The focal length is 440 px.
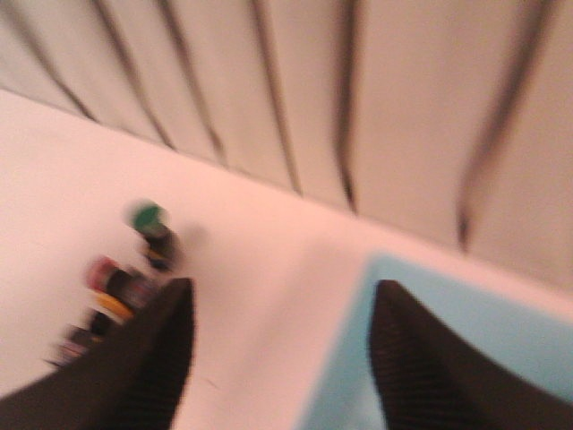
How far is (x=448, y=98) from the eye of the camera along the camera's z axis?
33.6 centimetres

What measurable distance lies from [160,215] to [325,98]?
8.29 inches

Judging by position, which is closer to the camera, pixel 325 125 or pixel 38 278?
pixel 325 125

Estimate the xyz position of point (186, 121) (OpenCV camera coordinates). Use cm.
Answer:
(-12.3, -10.6, 56.1)

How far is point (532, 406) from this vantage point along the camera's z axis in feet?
0.205

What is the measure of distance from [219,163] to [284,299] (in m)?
0.226

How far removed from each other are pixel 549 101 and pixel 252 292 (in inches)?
12.72

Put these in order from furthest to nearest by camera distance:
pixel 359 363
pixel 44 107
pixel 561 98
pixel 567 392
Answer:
pixel 44 107 > pixel 567 392 > pixel 561 98 > pixel 359 363

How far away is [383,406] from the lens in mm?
70

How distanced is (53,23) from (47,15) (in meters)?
0.011

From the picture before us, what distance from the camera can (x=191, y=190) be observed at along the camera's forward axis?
594mm

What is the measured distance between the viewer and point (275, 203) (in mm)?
563

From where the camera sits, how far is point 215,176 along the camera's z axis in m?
0.608

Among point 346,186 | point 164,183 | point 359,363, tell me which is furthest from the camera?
point 164,183

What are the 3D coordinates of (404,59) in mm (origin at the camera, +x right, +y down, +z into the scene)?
(90, -108, 330)

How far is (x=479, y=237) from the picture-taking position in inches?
17.49

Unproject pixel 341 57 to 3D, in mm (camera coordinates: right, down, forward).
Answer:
(48, -121, 364)

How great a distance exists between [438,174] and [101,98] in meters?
0.483

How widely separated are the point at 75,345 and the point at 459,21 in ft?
1.380

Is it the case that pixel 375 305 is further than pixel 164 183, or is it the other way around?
pixel 164 183

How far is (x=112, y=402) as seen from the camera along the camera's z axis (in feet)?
0.201

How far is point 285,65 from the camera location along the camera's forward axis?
0.395 meters

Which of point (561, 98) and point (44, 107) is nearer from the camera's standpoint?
point (561, 98)
